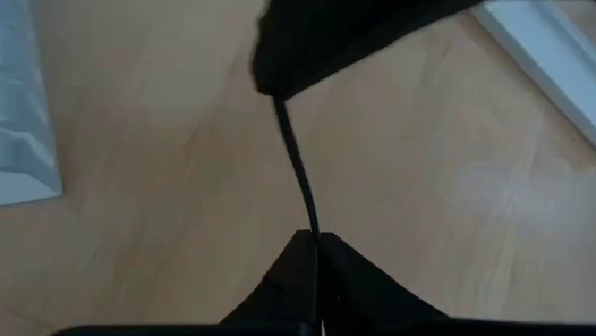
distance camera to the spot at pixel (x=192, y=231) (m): 0.139
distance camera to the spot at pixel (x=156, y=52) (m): 0.148
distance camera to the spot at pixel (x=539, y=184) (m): 0.222
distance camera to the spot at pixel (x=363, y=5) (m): 0.081
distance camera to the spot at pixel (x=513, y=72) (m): 0.234
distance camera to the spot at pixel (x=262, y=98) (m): 0.163
